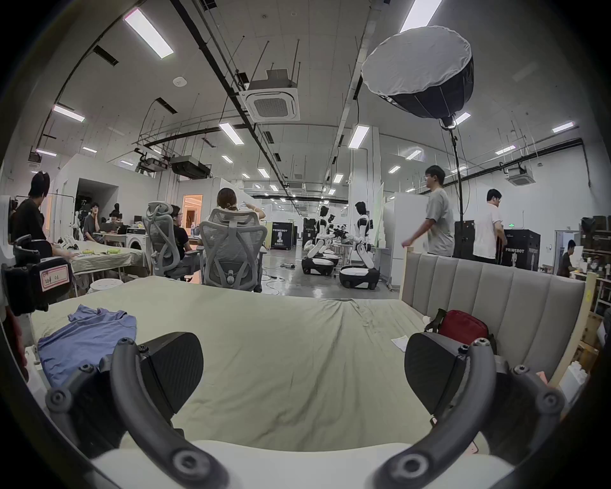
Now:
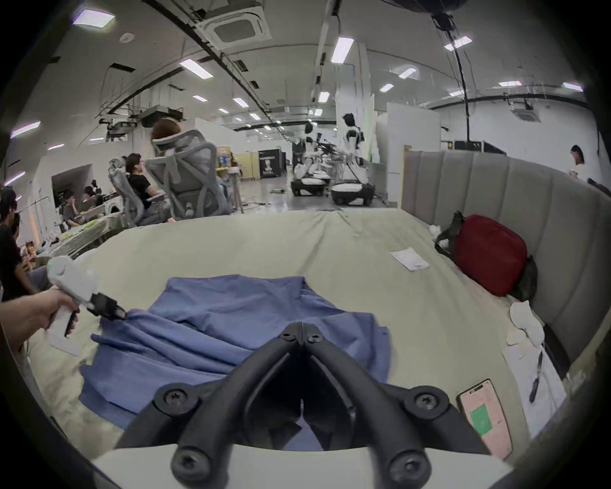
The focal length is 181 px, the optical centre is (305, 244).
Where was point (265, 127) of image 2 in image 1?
[281, 199]
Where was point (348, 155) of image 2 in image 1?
[358, 242]
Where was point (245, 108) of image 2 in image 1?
[266, 178]
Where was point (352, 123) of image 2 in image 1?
[363, 211]
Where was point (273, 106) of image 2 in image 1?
[291, 180]
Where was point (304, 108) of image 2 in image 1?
[318, 185]
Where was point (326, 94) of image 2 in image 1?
[341, 175]
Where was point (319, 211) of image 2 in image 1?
[335, 300]
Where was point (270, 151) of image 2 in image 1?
[284, 224]
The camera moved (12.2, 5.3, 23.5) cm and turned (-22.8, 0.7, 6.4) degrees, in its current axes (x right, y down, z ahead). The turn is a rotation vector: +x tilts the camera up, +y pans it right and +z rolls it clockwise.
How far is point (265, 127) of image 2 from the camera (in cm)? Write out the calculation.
In image 1: (281, 199)
Lens distortion: too large to triangulate
Depth by eye ≈ 632.7 cm
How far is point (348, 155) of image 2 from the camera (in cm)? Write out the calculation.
In image 1: (358, 242)
Lens distortion: too large to triangulate
Depth by eye ≈ 256.0 cm
